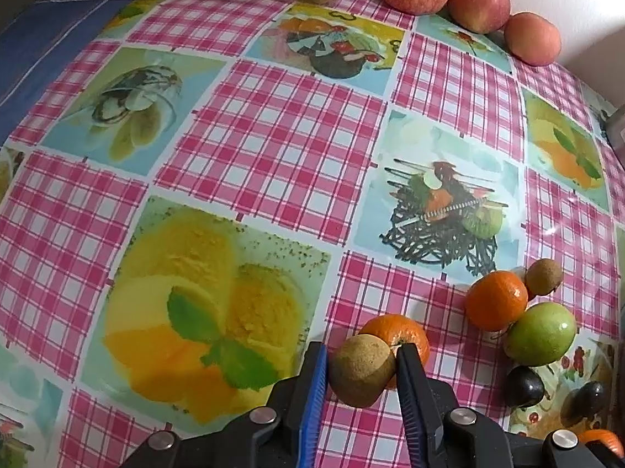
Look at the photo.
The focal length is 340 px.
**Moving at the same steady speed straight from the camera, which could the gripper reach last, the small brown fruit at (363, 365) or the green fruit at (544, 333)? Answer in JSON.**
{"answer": "the green fruit"}

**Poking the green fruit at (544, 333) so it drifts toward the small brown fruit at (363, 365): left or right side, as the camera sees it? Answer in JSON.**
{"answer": "right"}

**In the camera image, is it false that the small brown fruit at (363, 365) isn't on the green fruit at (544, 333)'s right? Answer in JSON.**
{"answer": "no"}

